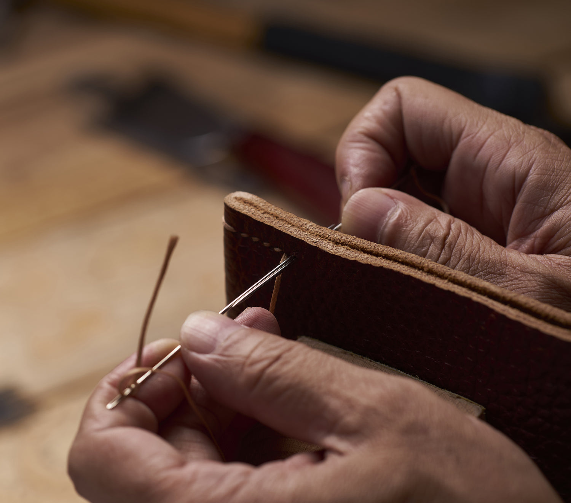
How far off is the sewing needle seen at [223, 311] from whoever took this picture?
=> 17.8 cm
